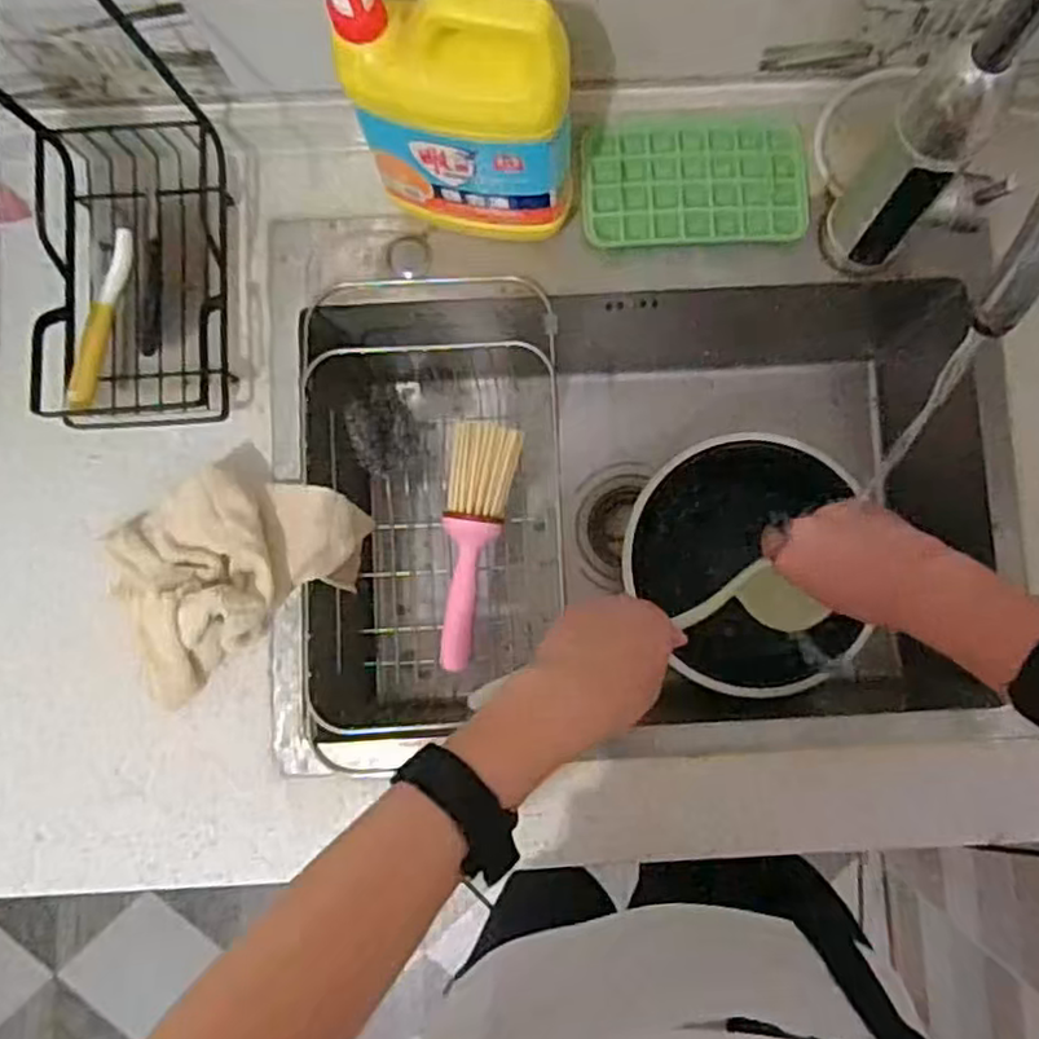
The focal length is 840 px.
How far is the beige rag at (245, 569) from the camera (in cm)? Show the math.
Endpoints: (143, 676), (367, 514)
Actual size ~ 21.5 cm
Size in the image = sqrt((367 - 143)**2 + (676 - 514)**2) = 276 px
Depth = focal length * actual size / size in the image = 840 * 21.5 / 276 = 65.4 cm
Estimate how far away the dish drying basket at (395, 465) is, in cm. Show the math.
Endpoints: (379, 281), (385, 772)
Actual size ~ 41.2 cm
Size in the image = sqrt((385 - 379)**2 + (772 - 281)**2) = 491 px
Depth = focal length * actual size / size in the image = 840 * 41.2 / 491 = 70.5 cm
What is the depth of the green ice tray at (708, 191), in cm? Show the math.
Endpoints: (578, 189), (809, 180)
Actual size ~ 19.0 cm
Size in the image = sqrt((809 - 578)**2 + (189 - 180)**2) = 231 px
Depth = focal length * actual size / size in the image = 840 * 19.0 / 231 = 69.1 cm
